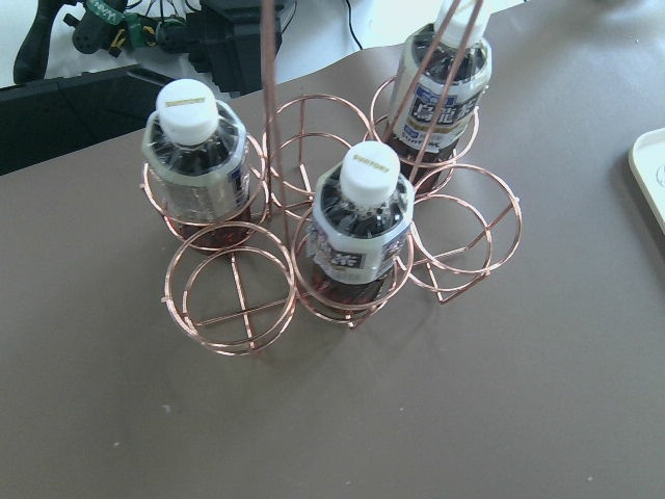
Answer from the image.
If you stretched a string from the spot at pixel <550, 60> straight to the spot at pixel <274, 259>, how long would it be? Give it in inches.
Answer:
I'd say 15 in.
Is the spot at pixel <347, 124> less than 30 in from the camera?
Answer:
Yes
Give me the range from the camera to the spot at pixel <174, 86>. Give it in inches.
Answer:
Around 11 in.
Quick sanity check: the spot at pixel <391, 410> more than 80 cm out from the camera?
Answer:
No
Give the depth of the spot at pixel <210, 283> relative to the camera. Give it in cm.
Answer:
The camera is 44 cm from the spot at pixel <210, 283>.
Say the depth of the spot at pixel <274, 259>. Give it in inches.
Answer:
18 in from the camera.
